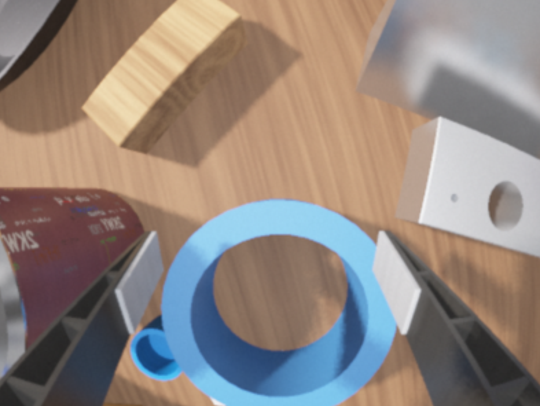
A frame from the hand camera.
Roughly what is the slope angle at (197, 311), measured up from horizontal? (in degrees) 90
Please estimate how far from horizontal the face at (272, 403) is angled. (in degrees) 2
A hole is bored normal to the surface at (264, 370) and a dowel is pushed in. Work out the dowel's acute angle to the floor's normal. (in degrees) 90
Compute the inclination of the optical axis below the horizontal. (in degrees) 87
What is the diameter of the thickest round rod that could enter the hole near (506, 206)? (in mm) 26
